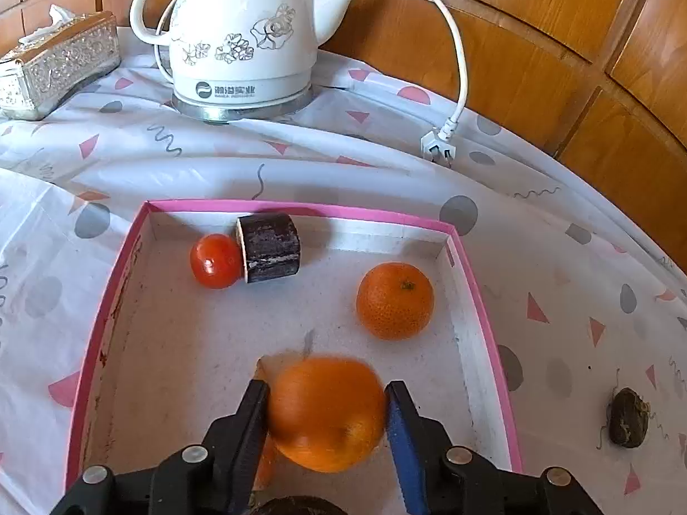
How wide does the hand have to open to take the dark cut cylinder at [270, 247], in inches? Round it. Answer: Just about 1 inch.
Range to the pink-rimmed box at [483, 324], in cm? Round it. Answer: About 17 centimetres from the camera.
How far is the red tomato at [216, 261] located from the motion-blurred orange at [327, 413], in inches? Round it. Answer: ~4 inches
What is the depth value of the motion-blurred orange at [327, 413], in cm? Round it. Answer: It's roughly 10 centimetres from the lens.
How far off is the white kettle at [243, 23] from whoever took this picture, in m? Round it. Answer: Roughly 0.21 metres.
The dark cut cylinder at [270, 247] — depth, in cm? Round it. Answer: 16 centimetres or so.
